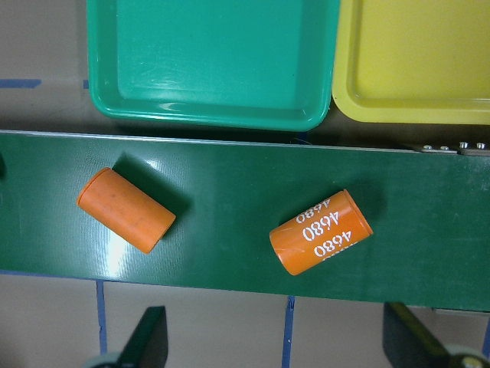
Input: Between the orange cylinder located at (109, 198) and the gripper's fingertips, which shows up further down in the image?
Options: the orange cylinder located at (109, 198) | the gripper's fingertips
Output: the gripper's fingertips
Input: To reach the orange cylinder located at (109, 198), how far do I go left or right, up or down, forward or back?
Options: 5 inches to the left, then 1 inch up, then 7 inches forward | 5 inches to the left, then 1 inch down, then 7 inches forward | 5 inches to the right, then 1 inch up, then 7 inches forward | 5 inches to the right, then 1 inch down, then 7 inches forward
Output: 5 inches to the left, then 1 inch up, then 7 inches forward
